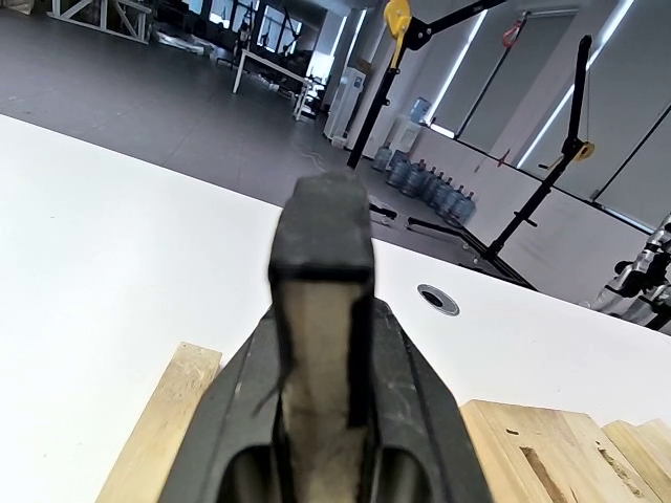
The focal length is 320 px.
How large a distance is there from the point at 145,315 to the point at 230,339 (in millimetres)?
54

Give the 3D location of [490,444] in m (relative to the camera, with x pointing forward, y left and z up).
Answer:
(0.203, -0.099, -0.109)

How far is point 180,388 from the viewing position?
162mm

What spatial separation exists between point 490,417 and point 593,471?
3.15 inches

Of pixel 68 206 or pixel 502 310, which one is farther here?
pixel 502 310

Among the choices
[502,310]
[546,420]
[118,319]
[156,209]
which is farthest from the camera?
[502,310]

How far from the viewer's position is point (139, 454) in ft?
0.430

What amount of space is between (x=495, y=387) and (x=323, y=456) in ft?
0.962

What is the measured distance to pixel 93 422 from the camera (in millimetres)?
144

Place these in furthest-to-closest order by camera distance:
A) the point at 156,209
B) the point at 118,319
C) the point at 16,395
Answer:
the point at 156,209
the point at 118,319
the point at 16,395

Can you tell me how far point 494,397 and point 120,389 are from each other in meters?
0.284

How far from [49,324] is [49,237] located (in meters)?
0.087

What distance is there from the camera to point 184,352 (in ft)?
0.588

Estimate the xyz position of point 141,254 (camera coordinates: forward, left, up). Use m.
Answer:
(0.250, 0.152, 0.016)

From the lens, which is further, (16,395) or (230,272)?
(230,272)

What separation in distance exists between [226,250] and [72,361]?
15.7cm

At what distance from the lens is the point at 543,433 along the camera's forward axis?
0.228 meters

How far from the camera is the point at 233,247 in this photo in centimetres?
31.0

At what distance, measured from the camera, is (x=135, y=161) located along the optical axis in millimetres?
367

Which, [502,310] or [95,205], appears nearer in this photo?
[95,205]

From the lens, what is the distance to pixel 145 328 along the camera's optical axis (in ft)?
0.647

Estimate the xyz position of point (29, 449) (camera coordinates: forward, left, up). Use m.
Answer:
(0.126, 0.124, -0.071)

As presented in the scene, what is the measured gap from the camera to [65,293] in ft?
0.637
